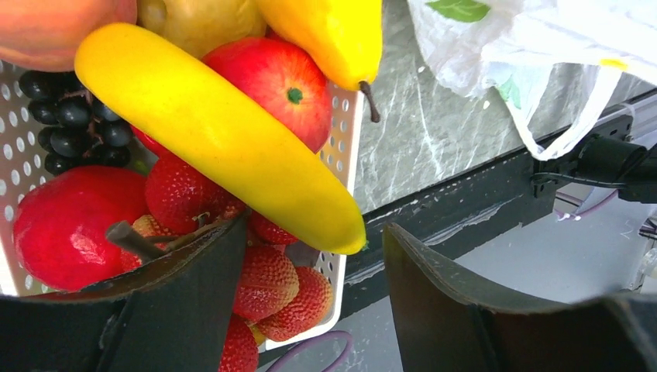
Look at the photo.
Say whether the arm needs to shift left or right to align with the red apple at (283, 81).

left

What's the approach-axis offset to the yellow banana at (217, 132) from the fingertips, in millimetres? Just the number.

11

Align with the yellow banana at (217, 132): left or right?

left

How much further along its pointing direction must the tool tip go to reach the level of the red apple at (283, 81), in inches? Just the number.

2.3

